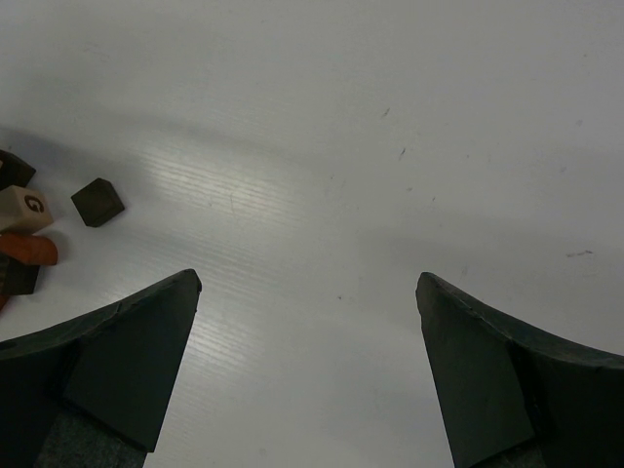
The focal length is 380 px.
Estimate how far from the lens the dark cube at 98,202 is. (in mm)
approximately 307mm
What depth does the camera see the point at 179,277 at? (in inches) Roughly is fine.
approximately 5in
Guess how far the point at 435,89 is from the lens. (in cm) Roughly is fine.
approximately 30cm
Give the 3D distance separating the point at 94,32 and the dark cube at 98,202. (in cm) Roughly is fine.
approximately 16cm
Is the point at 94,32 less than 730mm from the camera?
yes
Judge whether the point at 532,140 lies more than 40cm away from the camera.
no
